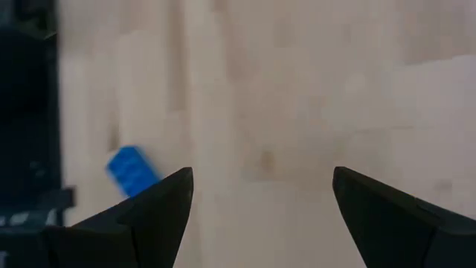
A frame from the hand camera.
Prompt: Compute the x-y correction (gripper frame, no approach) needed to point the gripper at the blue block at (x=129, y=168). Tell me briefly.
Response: You'd move 12.2cm left and 6.1cm down.

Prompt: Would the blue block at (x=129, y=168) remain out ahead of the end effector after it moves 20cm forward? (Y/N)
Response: N

